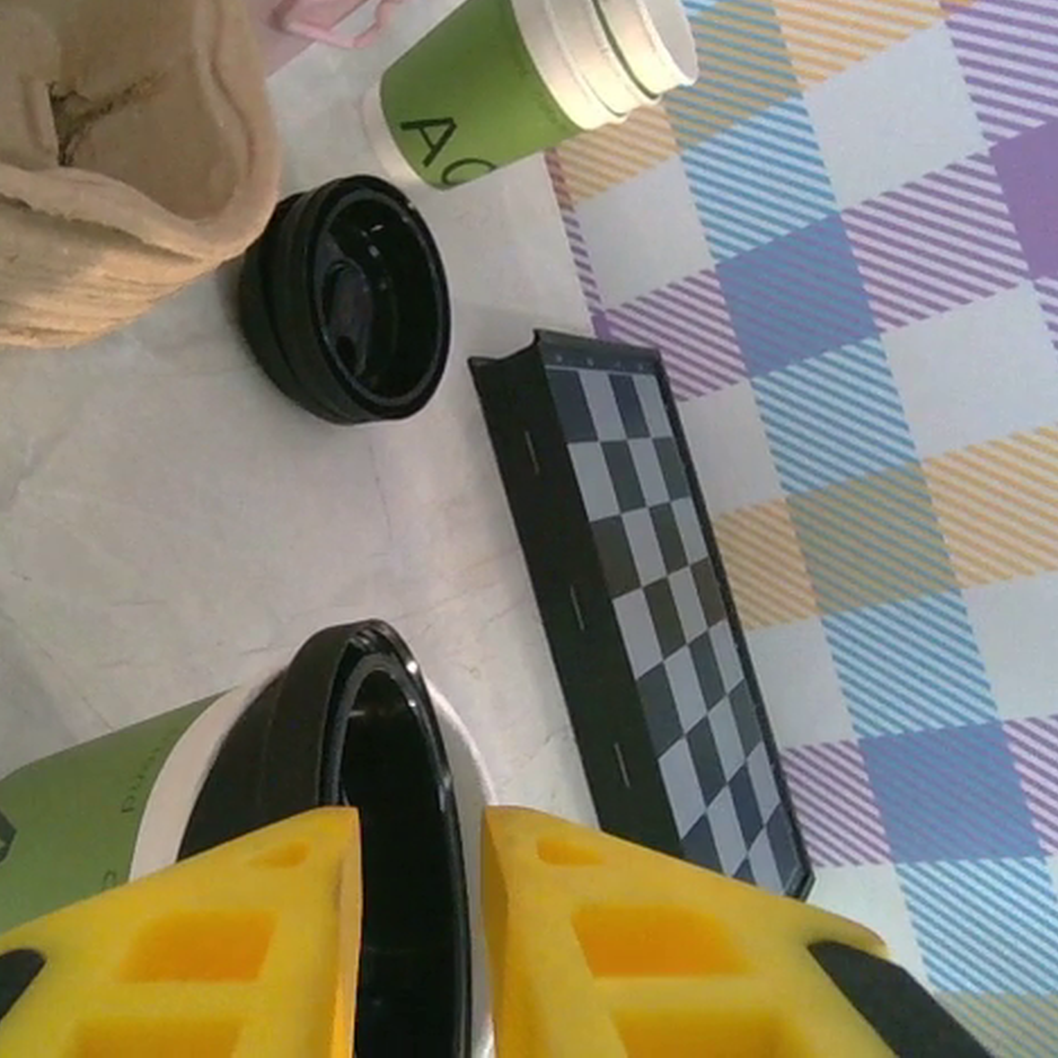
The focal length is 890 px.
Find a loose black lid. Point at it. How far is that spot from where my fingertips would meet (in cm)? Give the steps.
Where the fingertips would meet: at (421, 854), depth ~ 9.3 cm
Loose black lid: at (348, 330), depth ~ 33.9 cm
Forward = object depth - fingertip depth = 33.9 - 9.3 = 24.6 cm
Right of the fingertips ~ -2.6 cm
Down from the fingertips ~ -10.7 cm
Total distance = sqrt(forward**2 + right**2 + down**2) = sqrt(24.6**2 + (-2.6)**2 + (-10.7)**2) = 27.0 cm
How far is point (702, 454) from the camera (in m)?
0.657
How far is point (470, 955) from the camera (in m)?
0.164
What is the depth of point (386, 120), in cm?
43.3
